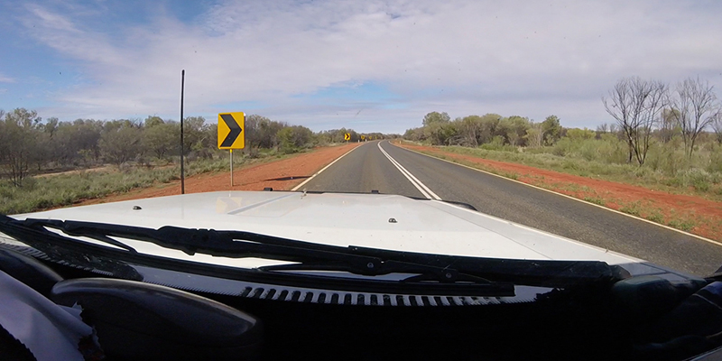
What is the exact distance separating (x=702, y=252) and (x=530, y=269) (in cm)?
660

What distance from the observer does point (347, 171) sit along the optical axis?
21.3 m

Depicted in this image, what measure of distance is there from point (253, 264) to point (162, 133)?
31.4 metres

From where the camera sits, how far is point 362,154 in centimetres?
4009

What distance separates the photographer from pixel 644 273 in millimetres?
2061

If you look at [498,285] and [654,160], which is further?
[654,160]

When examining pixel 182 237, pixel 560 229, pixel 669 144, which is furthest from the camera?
pixel 669 144

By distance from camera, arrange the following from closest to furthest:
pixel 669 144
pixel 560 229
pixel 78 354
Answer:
pixel 78 354 → pixel 560 229 → pixel 669 144

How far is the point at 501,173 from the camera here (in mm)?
20500

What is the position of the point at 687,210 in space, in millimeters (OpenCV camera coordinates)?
(8305, 770, 10750)

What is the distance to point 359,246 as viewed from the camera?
2.20 m

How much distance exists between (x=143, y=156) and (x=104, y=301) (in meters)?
30.0

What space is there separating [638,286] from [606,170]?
24.8 meters

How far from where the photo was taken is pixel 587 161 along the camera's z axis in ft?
93.3

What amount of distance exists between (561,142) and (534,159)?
10.8 meters

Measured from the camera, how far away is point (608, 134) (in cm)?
3731

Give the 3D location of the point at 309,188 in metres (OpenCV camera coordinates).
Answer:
(-1.68, 0.25, 13.69)

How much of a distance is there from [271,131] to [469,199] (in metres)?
37.4

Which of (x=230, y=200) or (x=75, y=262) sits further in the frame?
(x=230, y=200)

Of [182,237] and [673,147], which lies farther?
[673,147]

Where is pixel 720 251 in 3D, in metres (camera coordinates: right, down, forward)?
(5.68, 1.12, 6.66)

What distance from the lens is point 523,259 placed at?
2180mm

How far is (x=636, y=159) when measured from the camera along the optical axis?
25.8 meters
